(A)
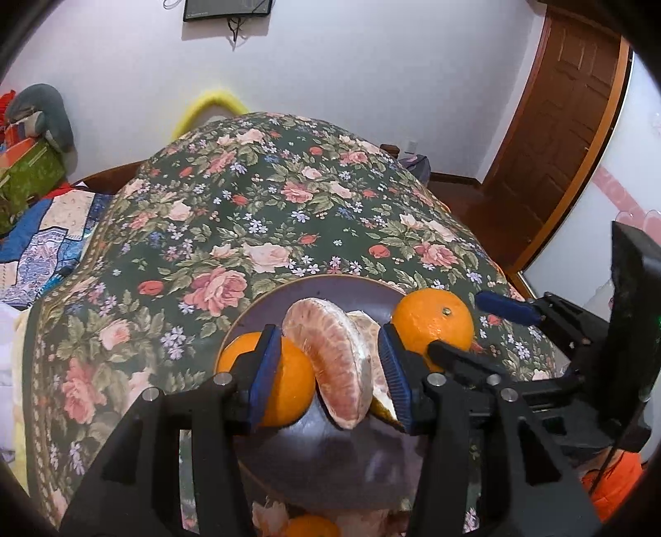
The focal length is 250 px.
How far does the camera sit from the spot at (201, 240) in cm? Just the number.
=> 27.9
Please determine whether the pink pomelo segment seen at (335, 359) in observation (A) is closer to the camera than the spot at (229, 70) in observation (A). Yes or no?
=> yes
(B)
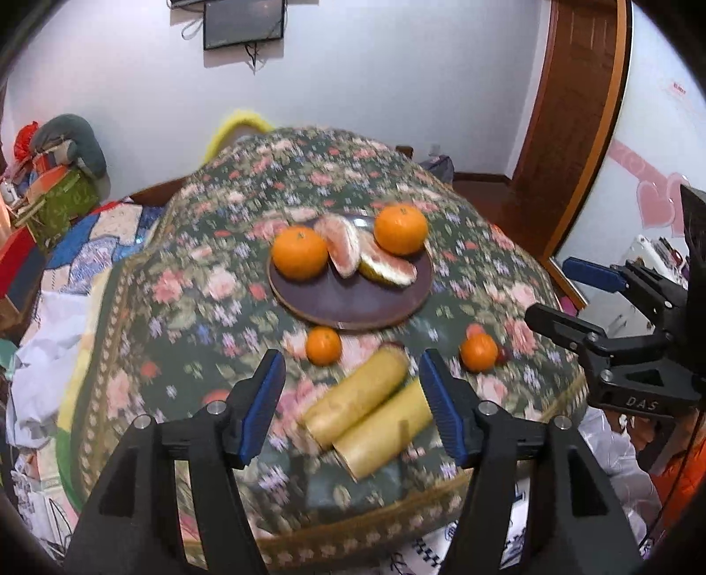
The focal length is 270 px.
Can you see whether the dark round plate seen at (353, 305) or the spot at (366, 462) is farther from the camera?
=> dark round plate seen at (353, 305)
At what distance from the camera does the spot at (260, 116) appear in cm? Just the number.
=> 120.0
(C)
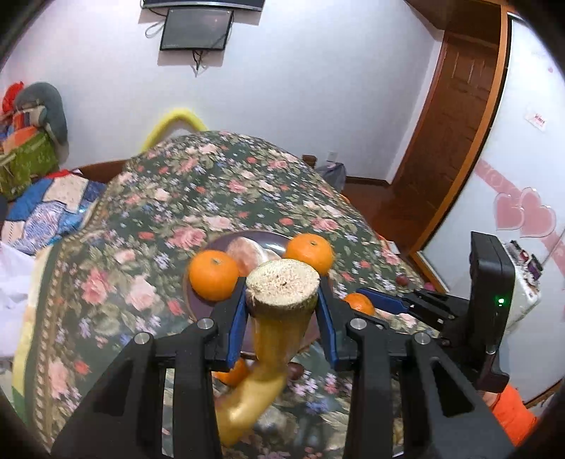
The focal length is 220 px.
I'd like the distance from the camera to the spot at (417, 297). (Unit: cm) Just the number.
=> 18.2
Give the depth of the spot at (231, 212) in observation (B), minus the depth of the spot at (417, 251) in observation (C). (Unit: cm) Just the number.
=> -83.8
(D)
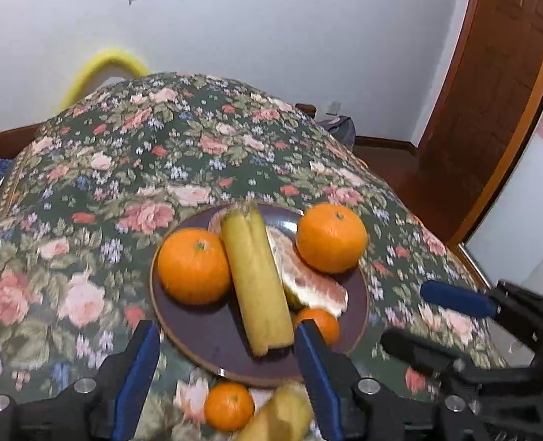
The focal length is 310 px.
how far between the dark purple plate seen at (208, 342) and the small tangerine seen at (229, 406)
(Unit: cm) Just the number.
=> 6.0
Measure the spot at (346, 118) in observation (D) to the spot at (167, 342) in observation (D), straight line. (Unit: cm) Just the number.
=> 164.5
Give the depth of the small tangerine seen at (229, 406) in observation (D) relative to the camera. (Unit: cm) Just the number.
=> 16.4
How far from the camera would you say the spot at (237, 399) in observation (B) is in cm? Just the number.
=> 8.0
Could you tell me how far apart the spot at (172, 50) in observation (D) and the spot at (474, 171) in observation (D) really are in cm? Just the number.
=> 192.3
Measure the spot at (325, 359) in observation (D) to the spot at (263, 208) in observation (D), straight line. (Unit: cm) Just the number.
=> 24.4
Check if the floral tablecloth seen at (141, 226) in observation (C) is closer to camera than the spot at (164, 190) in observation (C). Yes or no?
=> yes
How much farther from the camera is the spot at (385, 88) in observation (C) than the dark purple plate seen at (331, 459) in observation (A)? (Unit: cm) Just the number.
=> 132.5
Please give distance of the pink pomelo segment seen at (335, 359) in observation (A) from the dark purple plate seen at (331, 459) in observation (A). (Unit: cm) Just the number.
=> 7.6
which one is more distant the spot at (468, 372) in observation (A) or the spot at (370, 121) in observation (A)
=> spot at (370, 121) in observation (A)
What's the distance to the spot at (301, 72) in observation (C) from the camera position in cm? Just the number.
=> 122.0
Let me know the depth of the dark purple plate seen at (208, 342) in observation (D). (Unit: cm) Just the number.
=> 21.4
